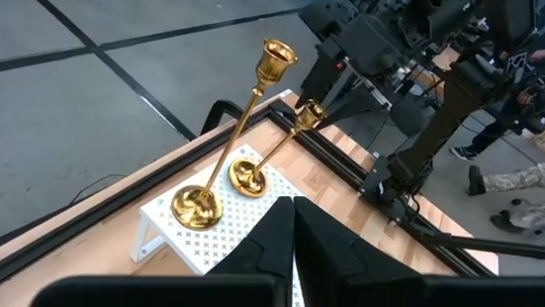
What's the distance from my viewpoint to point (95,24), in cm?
238.7
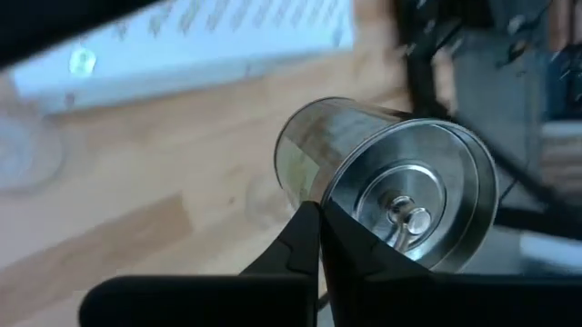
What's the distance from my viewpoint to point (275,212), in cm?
39.2
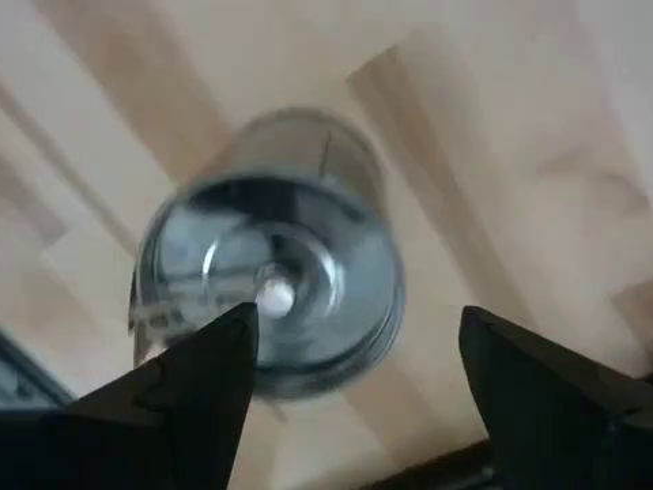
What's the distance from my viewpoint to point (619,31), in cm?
16.9
